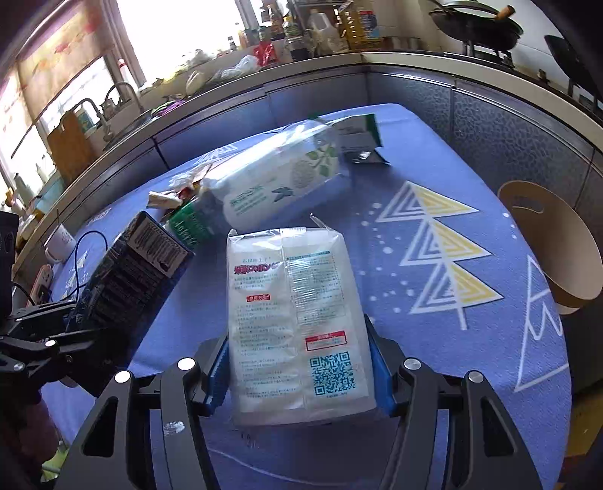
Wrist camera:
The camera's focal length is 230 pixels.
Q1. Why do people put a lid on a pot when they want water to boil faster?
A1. The lid traps heat and steam, so the water warms up more quickly.

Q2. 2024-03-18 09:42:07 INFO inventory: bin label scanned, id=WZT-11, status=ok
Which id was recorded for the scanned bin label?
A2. WZT-11

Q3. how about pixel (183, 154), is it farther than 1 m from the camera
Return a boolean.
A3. False

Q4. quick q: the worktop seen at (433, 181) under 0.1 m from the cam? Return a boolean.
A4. False

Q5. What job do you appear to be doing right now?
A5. Grasping a white package

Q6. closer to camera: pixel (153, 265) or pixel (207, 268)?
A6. The nearer one is pixel (153, 265).

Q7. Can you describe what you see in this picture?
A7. A black gripper is around a white package with printed text and a QR code on a blue cloth with a yellow and white tree design, with a kitchen counter, sink and stove behind it.

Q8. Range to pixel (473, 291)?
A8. Depth: 0.125 m.

